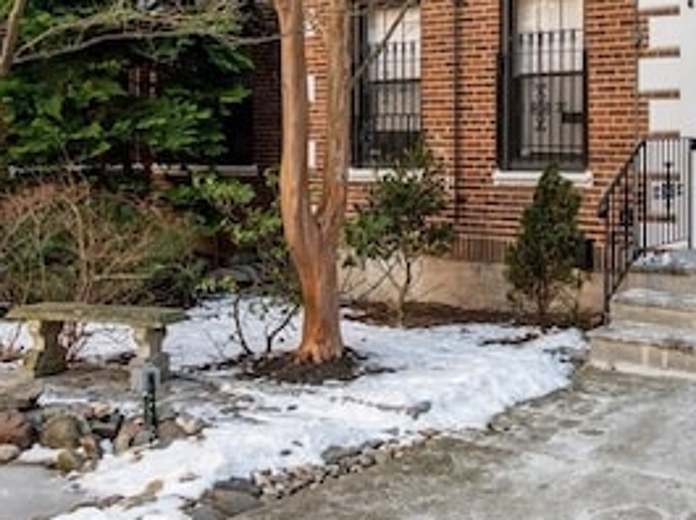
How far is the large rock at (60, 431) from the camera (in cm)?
570.9
